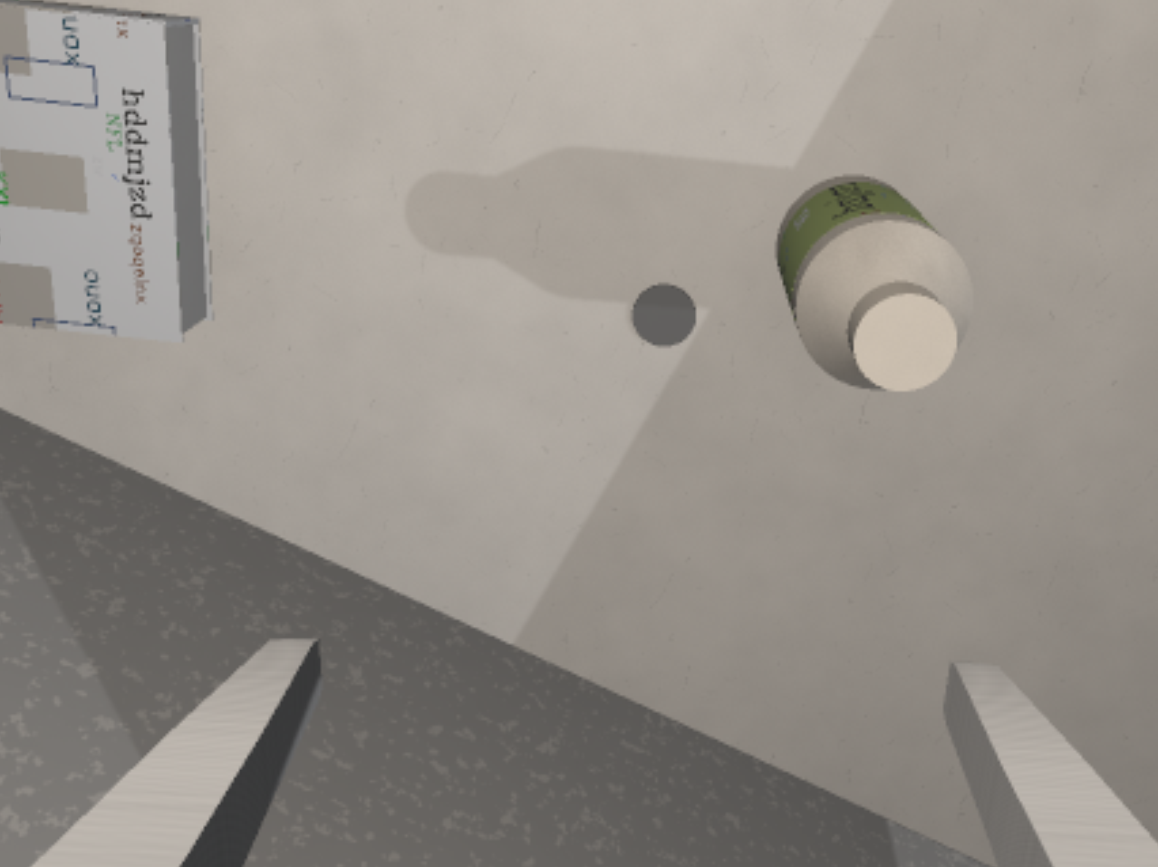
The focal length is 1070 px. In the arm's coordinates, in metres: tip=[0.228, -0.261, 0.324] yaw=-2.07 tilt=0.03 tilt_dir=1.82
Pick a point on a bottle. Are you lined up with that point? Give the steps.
Bottle: pixel (873, 286)
Going straight down, the gripper lands at: (674, 141)
Gap right in the image ≈ 0.062 m
Gap up in the image ≈ -0.026 m
Image right, in the arm's axes = (cos(yaw), sin(yaw)) = (cos(-2.07), sin(-2.07)) = (-0.479, -0.878)
Image up, in the arm's axes = (-sin(yaw), cos(yaw)) = (0.878, -0.479)
Move = gap right × image right + gap up × image up = 0.062 × (-0.479, -0.878) + (-0.026) × (0.878, -0.479) = (-0.053, -0.042) m
Goal = tip + move = (0.228, -0.261) + (-0.053, -0.042) = (0.175, -0.303) m
Distance to move = √((-0.053)² + (-0.042)²) = 0.068 m
Lined up (within 0.02 m)? 0.068 ≥ 0.02, so no
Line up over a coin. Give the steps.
Coin: pixel (664, 316)
Going straight down, the gripper lands at: (674, 141)
Gap right in the image ≈ -0.001 m
Gap up in the image ≈ -0.070 m
Image right, in the arm's axes = (cos(yaw), sin(yaw)) = (cos(-2.07), sin(-2.07)) = (-0.479, -0.878)
Image up, in the arm's axes = (-sin(yaw), cos(yaw)) = (0.878, -0.479)
Move = gap right × image right + gap up × image up = -0.001 × (-0.479, -0.878) + (-0.070) × (0.878, -0.479) = (-0.061, 0.034) m
Goal = tip + move = (0.228, -0.261) + (-0.061, 0.034) = (0.167, -0.227) m
Distance to move = √((-0.061)² + 0.034²) = 0.070 m
Lined up before moving (within 0.02 m)? 0.070 ≥ 0.02, so no
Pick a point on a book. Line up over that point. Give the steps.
Book: pixel (39, 172)
Going straight down, the gripper lands at: (674, 141)
Gap right in the image ≈ -0.228 m
Gap up in the image ≈ -0.018 m
Image right, in the arm's axes = (cos(yaw), sin(yaw)) = (cos(-2.07), sin(-2.07)) = (-0.479, -0.878)
Image up, in the arm's axes = (-sin(yaw), cos(yaw)) = (0.878, -0.479)
Move = gap right × image right + gap up × image up = -0.228 × (-0.479, -0.878) + (-0.018) × (0.878, -0.479) = (0.093, 0.209) m
Goal = tip + move = (0.228, -0.261) + (0.093, 0.209) = (0.321, -0.052) m
Distance to move = √(0.093² + 0.209²) = 0.229 m
Lined up before moving (within 0.02 m)? 0.229 ≥ 0.02, so no
